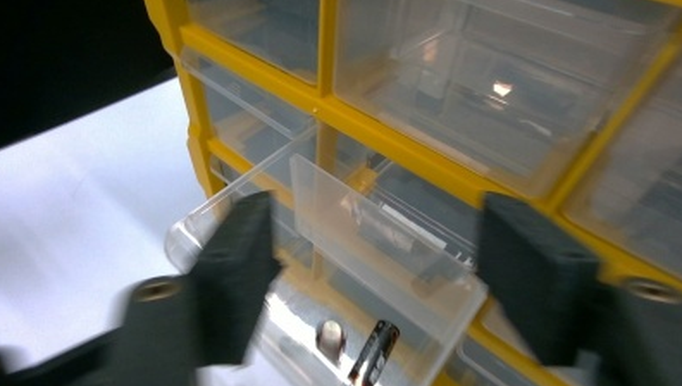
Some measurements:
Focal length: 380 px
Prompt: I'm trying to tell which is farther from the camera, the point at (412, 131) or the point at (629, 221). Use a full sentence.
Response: Between the point at (412, 131) and the point at (629, 221), the more distant from the lens is the point at (412, 131).

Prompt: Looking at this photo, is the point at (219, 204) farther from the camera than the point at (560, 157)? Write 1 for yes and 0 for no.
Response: 1

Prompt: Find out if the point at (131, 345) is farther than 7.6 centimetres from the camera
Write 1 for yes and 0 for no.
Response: 0

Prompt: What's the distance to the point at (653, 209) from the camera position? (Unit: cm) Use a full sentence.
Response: From where the picture was taken, the point at (653, 209) is about 12.6 centimetres away.

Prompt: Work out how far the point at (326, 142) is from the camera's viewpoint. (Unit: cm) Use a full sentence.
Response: The depth of the point at (326, 142) is 21.4 centimetres.

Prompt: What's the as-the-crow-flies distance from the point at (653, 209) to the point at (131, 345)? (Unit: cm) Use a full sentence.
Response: Between the point at (653, 209) and the point at (131, 345), the distance is 15.6 centimetres.

